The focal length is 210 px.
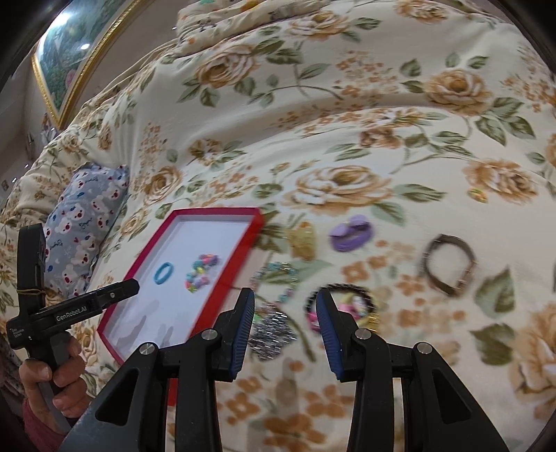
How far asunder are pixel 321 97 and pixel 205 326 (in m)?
0.495

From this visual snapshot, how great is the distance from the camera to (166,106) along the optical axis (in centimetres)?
47.2

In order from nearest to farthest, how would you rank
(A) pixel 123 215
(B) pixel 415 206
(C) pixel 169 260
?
(B) pixel 415 206, (C) pixel 169 260, (A) pixel 123 215

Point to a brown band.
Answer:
[448,264]

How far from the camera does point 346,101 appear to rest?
398 millimetres

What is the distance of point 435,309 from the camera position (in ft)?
0.477

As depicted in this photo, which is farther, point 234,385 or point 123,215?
point 123,215

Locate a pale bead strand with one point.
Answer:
(278, 278)

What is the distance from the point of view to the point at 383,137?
1.115 ft

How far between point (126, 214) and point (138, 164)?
0.603ft

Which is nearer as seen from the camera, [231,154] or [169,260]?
[169,260]

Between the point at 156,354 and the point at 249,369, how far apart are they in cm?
13.6

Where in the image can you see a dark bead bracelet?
(342,306)

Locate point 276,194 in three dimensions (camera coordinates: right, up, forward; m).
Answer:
(-0.010, 0.073, 0.348)

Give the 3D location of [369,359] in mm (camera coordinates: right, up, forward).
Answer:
(31, -43, 63)

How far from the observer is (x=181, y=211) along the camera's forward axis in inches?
15.27

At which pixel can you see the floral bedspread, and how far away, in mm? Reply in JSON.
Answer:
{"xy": [348, 139], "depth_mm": 371}

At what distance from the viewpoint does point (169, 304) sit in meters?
0.270

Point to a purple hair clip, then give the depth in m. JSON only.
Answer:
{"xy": [351, 233], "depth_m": 0.229}

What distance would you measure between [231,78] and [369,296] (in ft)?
1.840

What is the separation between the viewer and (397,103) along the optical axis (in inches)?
14.18

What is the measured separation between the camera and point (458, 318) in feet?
0.420
